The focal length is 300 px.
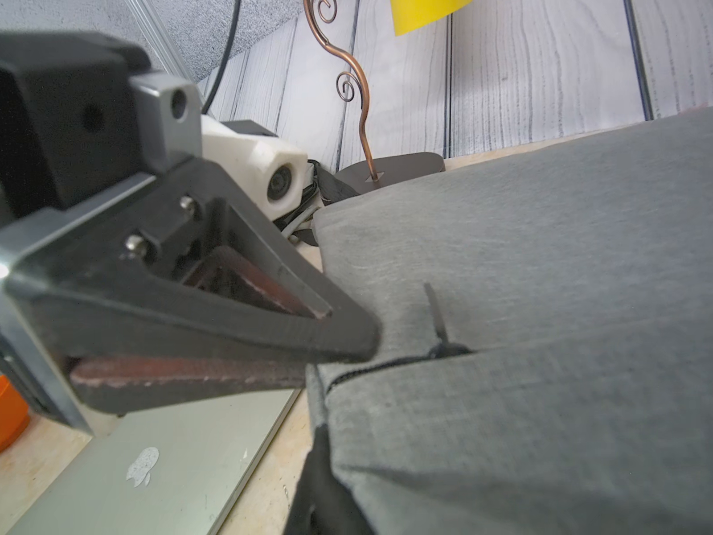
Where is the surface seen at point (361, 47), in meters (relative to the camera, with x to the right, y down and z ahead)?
(0.004, -0.319, 0.485)

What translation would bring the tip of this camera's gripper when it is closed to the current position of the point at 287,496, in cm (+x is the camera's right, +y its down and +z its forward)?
(-3.8, 9.1, 10.1)

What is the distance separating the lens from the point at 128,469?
0.236 meters

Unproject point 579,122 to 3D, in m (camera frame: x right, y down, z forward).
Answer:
(0.278, -0.169, 0.418)

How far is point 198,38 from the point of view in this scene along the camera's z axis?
0.569m

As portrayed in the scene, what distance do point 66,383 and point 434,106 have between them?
520 millimetres

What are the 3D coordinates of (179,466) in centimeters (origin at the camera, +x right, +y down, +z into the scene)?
(-14.4, 15.1, 22.3)

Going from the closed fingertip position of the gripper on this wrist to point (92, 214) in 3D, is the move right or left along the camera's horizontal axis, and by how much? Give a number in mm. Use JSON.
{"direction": "left", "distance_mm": 46}

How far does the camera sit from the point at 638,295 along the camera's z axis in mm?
84

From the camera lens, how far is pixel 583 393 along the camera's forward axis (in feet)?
0.219

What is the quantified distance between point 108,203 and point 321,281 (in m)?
0.054

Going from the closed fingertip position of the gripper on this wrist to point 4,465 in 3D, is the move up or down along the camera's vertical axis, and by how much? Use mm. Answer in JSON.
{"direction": "down", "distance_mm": 167}

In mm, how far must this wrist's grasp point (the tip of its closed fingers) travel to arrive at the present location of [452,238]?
87

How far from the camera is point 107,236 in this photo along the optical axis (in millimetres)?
57

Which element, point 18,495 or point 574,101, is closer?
point 18,495

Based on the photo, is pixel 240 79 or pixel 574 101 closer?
pixel 574 101

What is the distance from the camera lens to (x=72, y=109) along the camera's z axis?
0.183ft

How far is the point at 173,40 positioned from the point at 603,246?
2.508 feet

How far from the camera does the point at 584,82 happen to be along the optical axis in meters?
0.404

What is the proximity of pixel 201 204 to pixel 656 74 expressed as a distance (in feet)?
1.654

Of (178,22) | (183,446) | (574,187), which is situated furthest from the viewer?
(178,22)

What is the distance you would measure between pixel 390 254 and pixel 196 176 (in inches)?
2.96

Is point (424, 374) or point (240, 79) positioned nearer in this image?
point (424, 374)

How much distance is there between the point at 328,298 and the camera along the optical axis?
83 millimetres

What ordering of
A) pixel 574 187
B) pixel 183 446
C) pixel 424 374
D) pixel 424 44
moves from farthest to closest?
pixel 424 44
pixel 183 446
pixel 574 187
pixel 424 374

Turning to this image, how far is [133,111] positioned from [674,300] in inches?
5.39

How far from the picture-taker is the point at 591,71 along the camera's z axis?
1.307ft
